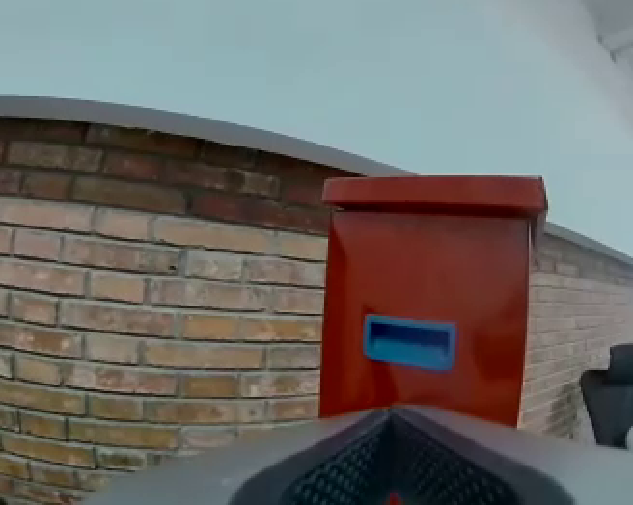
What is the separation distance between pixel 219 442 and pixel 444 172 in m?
0.75

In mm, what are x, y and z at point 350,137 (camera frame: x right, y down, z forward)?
(57, -215, 525)

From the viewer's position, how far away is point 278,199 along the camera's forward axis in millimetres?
620

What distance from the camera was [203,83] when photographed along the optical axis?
456 mm

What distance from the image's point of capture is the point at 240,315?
58.6 cm

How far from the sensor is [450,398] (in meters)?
0.19

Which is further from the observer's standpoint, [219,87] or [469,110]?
[469,110]

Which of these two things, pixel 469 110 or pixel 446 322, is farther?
pixel 469 110

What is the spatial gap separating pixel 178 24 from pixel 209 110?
0.19 meters

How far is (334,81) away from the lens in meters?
0.52

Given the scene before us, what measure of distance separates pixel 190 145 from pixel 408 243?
52.6 centimetres

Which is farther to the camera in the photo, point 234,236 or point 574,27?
point 574,27

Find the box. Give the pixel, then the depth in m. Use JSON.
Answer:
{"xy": [429, 288], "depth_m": 0.212}

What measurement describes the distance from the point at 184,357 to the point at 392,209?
1.679 ft

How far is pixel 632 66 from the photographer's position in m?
1.18

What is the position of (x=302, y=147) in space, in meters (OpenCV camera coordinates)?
(-0.031, -0.194, 0.533)

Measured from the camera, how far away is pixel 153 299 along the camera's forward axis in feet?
1.79

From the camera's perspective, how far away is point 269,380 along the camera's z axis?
0.59 m
